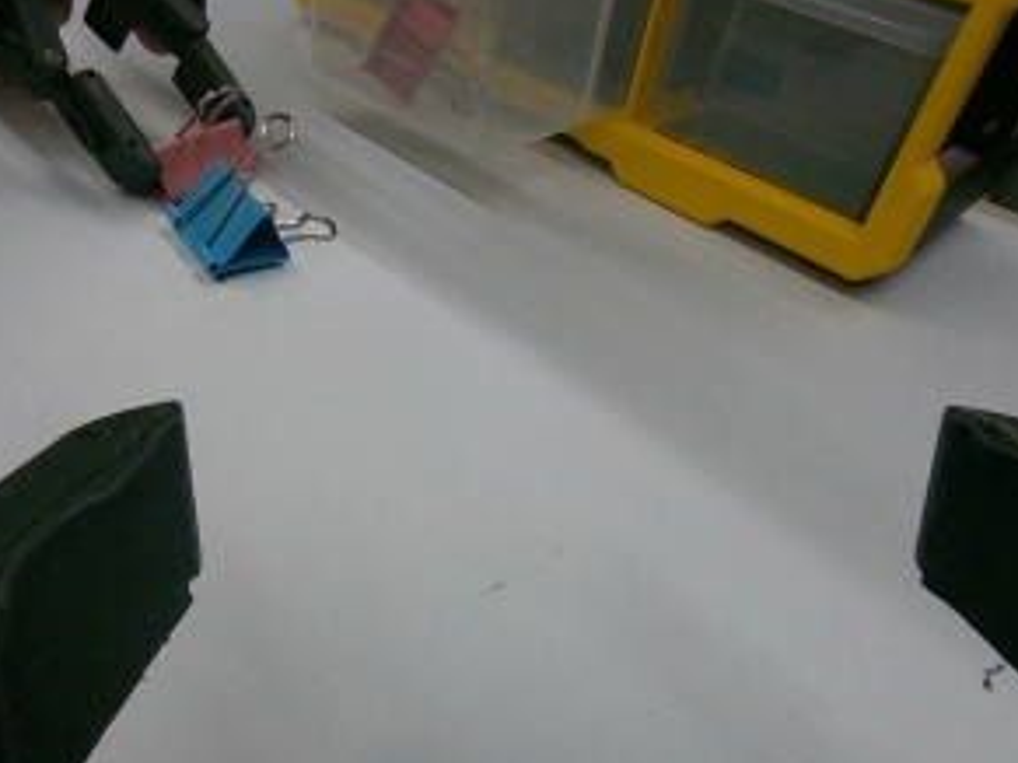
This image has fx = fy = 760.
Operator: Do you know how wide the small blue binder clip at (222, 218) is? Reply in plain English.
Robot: roughly 2.8 centimeters
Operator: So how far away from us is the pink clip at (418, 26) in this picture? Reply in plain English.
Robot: Its depth is about 29.5 centimeters.
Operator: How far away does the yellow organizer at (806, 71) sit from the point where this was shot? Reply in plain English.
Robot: Approximately 29.2 centimeters.
